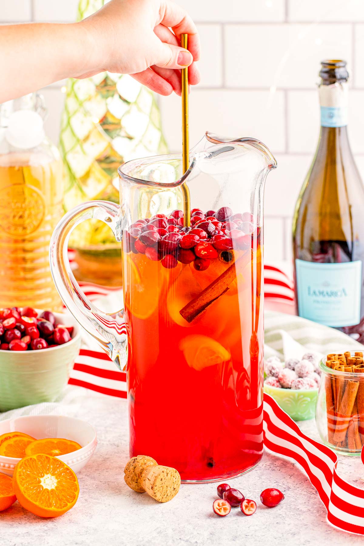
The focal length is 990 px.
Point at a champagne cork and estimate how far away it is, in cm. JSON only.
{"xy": [152, 478], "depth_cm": 75.4}
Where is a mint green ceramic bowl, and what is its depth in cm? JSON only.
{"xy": [294, 401], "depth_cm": 89.4}
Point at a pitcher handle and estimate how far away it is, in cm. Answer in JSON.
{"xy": [72, 289], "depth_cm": 83.9}
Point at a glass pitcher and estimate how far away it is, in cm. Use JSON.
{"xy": [184, 305], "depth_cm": 77.2}
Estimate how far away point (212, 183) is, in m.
0.779
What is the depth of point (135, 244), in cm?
78.5
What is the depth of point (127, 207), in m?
0.801
